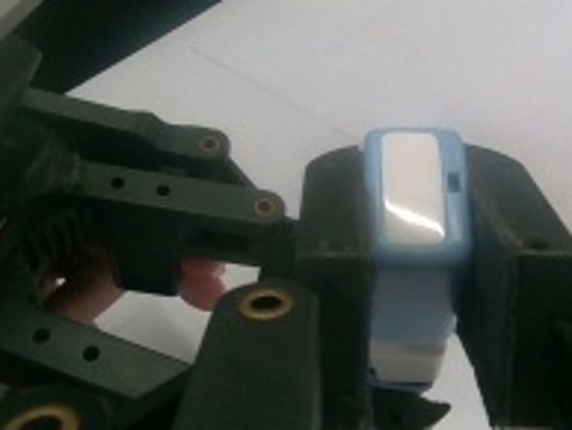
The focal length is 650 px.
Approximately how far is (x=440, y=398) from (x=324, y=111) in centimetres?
17.8

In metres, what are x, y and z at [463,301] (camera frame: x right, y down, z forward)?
(0.025, 0.012, 0.091)

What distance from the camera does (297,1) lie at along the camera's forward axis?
17.42 inches

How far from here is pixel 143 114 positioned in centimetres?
15.7

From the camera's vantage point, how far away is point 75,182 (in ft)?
0.478

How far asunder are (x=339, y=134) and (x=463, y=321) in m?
0.231

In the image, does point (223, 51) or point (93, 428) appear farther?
point (223, 51)

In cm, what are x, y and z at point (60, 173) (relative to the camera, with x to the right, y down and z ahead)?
(-4.8, -0.9, 14.3)

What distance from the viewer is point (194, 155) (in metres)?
0.153

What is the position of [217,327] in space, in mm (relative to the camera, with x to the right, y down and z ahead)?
(-7, 12, 69)

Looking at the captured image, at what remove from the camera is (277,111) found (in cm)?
35.2

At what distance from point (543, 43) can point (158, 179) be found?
0.764ft

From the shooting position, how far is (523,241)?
0.244 feet

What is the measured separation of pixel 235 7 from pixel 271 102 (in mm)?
146

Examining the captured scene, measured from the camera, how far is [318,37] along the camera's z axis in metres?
0.395

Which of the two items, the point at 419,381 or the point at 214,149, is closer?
the point at 419,381

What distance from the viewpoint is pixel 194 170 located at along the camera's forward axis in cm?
15.6

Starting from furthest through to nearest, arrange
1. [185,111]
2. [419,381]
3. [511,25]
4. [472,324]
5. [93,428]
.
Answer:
[185,111], [511,25], [419,381], [472,324], [93,428]

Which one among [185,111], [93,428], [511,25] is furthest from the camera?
[185,111]

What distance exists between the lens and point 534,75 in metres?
0.289

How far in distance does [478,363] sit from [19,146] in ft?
0.341

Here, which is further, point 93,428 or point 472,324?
point 472,324
